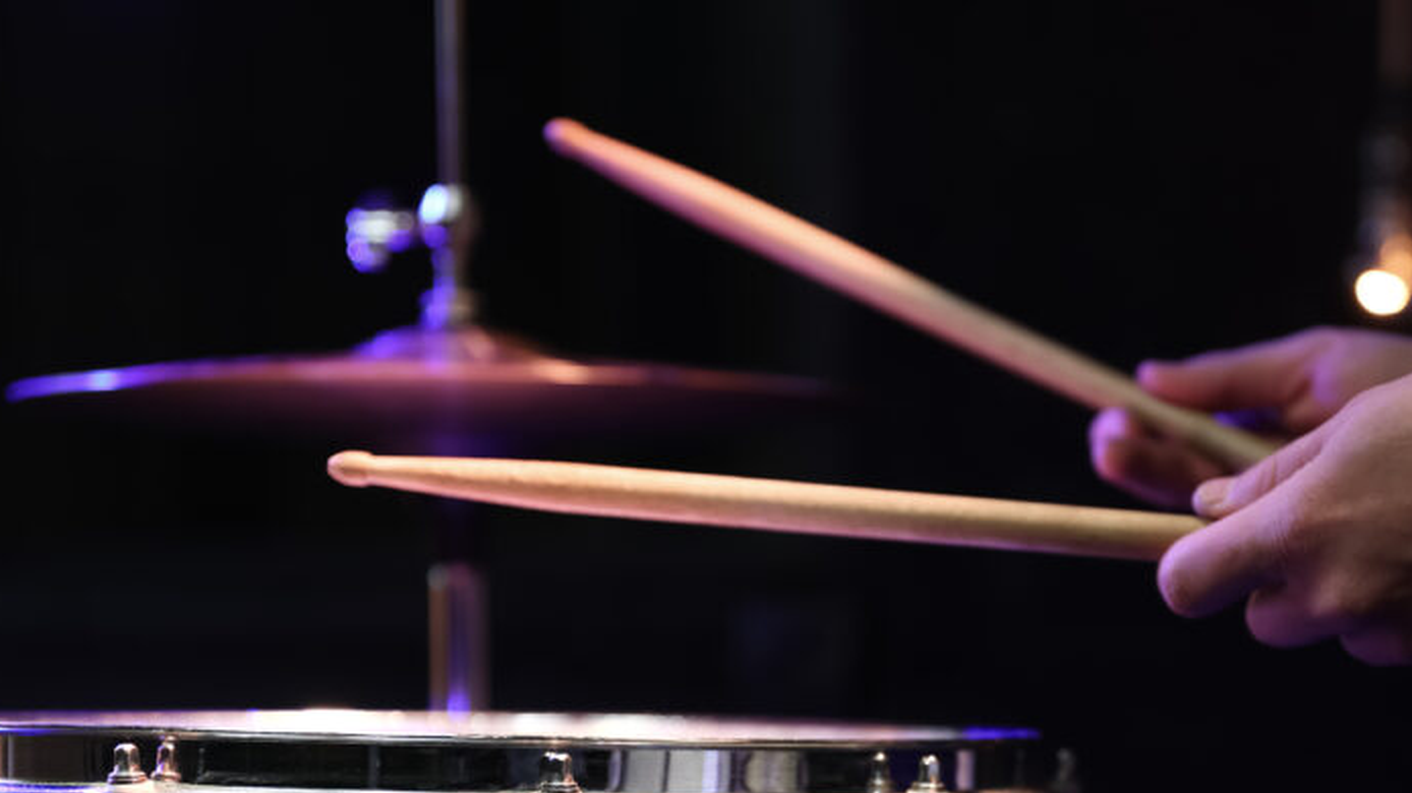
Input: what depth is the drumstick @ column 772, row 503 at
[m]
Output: About 0.937 metres.
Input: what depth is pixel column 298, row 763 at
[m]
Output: About 0.888 metres.
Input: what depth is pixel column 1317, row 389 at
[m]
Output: About 1.160 metres.
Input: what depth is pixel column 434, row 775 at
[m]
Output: About 0.886 metres.
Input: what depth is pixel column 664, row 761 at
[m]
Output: About 0.898 metres.
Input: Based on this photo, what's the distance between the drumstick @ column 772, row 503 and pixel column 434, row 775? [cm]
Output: About 13.0 centimetres.
